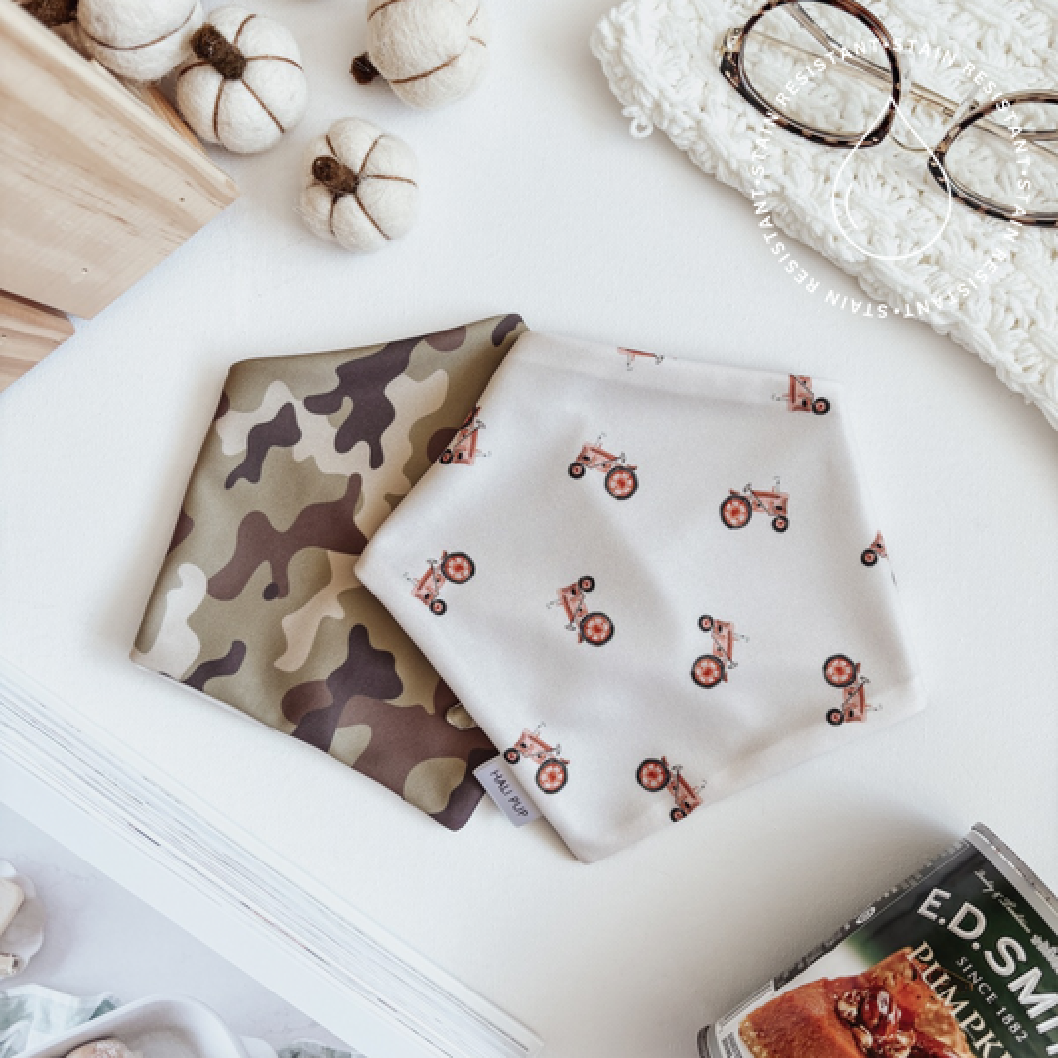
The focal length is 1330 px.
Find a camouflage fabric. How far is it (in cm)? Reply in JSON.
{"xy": [306, 550], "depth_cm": 46.9}
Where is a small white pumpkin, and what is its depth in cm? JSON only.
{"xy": [360, 185], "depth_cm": 44.3}
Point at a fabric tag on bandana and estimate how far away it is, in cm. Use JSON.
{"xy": [507, 793], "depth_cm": 46.7}
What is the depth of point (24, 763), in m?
0.439
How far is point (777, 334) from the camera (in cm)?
46.1
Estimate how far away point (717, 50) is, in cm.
44.9
